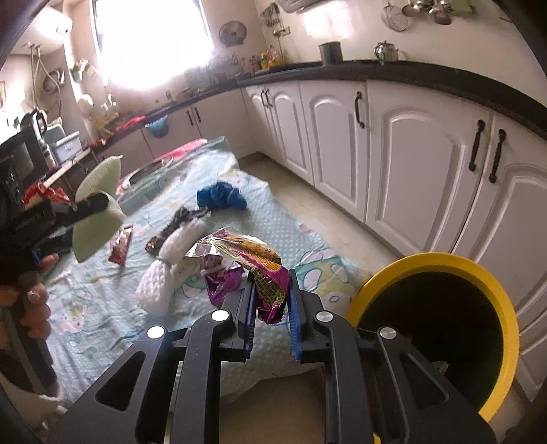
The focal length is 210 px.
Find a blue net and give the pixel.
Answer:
(222, 196)

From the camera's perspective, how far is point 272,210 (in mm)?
295

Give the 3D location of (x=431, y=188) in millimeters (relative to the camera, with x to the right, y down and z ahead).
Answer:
(447, -101, 454)

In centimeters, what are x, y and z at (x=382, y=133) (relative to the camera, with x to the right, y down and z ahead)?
(34.1, -28.1, 53.6)

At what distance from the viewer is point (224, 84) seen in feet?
5.085

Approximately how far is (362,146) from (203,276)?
67.6 cm

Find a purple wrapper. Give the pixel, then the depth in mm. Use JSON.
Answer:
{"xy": [219, 283], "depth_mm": 201}

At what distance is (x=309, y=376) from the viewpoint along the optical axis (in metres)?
0.206

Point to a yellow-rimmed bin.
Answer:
[441, 328]

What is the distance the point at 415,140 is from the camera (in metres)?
0.439

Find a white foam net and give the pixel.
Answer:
(174,260)

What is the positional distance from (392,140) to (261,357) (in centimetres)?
63.2

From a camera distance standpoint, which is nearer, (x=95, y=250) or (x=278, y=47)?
(x=95, y=250)

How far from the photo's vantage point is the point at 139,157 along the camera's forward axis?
4.345ft

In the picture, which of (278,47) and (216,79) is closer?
(278,47)

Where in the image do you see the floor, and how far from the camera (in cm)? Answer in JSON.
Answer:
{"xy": [321, 212], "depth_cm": 112.1}

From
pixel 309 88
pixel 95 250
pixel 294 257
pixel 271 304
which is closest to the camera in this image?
pixel 271 304

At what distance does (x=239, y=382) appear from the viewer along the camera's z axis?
0.501 ft

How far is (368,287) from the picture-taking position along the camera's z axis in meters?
0.225

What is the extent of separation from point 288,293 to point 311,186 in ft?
4.154

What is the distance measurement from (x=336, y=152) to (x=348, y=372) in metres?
0.879

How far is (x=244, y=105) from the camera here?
4.820ft
